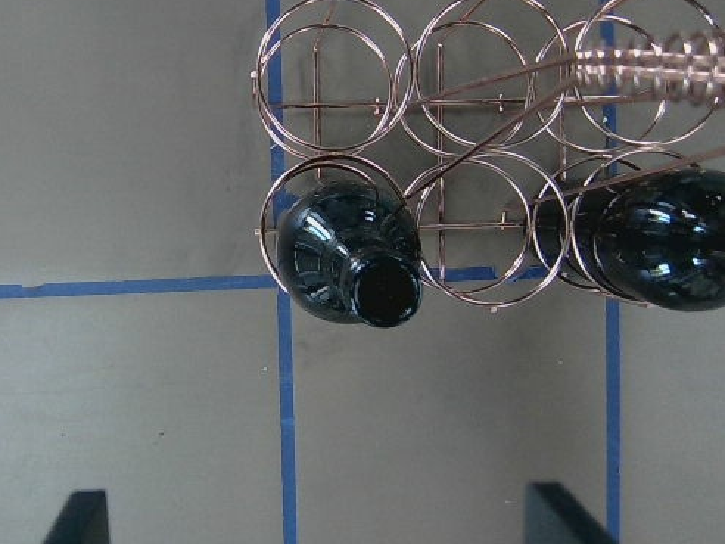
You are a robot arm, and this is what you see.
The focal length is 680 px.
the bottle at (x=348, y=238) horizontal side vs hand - Right.
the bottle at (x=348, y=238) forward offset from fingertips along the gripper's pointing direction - 14 cm.
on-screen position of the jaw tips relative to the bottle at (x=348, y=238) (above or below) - Below.
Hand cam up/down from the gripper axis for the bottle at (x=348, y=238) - Up.
